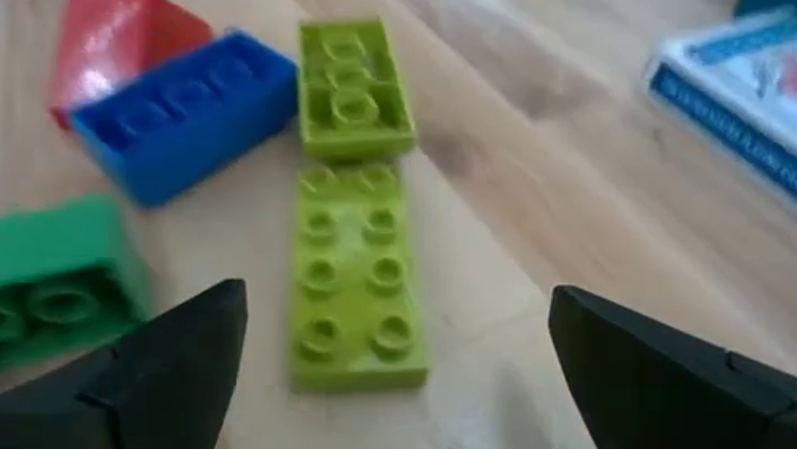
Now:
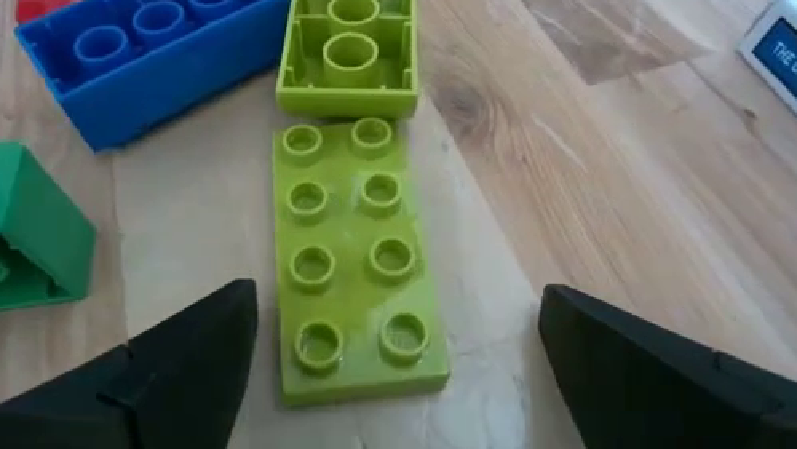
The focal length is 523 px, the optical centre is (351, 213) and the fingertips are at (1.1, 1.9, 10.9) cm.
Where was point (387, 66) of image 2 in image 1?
[384, 117]
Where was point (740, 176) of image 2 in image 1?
[665, 181]
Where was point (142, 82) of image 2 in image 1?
[183, 144]
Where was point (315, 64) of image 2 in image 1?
[323, 122]
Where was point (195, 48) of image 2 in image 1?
[224, 115]
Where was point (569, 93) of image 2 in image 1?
[522, 131]
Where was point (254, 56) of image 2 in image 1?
[270, 119]
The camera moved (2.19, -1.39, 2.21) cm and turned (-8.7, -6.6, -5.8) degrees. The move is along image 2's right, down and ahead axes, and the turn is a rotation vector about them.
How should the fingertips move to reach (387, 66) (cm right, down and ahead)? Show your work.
In image 1: (384, 117)
Lens distortion: small
Without the rotation = (384, 117) rotated by (8.7, 6.6, 5.8) degrees = (462, 37)
Parallax in x = 462 - 387 = 75 px
Pixels from centre = 462 - 351 = 111 px
Depth = (focal length * move right - pixels from centre * move ahead) / parallax = (523 * 2.19 - 111 * 2.21) / 75 = (1145.37 - 245.31) / 75 = 900.06 / 75 = 12.0 cm
Right of the camera = (x - centre x) * depth / focal length = (387 - 351) * 12.0 / 523 = 0.8 cm
Down from the camera = (y - centre y) * depth / focal length = (66 - 213) * 12.0 / 523 = -3.4 cm
From the fingertips = (right, down, depth) - fingertips = (0.8, -3.4, 12.0) - (1.1, 1.9, 10.9) = (-0.3, -5.3, 1.1) cm
Between the fingers? no
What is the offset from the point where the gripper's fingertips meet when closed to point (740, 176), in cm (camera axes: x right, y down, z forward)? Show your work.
In image 1: (665, 181)
Lens distortion: small
Without the rotation = (665, 181) rotated by (8.7, 6.6, 5.8) degrees = (766, 133)
Parallax in y = 133 - 176 = -43 px
Pixels from centre = 133 - 213 = -80 px
Depth = (focal length * move down - pixels from centre * move ahead) / parallax = (523 * (-1.39) - (-80) * 2.21) / (-43) = (-726.97 - (-176.8)) / (-43) = -550.17 / (-43) = 12.8 cm
Right of the camera = (x - centre x) * depth / focal length = (740 - 351) * 12.8 / 523 = 9.5 cm
Down from the camera = (y - centre y) * depth / focal length = (176 - 213) * 12.8 / 523 = -0.9 cm
From the fingertips = (right, down, depth) - fingertips = (9.5, -0.9, 12.8) - (1.1, 1.9, 10.9) = (8.4, -2.8, 1.9) cm
Between the fingers? no
